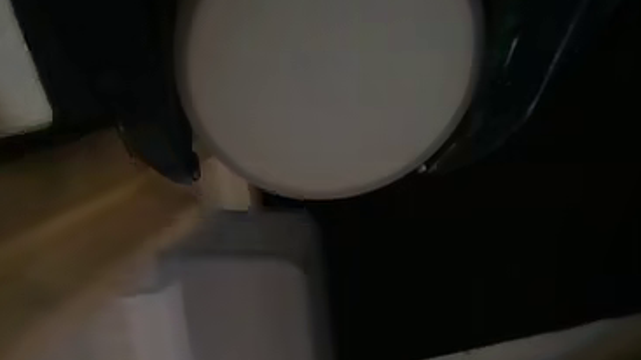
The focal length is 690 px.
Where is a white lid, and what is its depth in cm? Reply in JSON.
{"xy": [330, 27], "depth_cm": 6.7}
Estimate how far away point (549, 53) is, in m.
0.07
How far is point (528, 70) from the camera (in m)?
0.08
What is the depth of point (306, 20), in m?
0.07
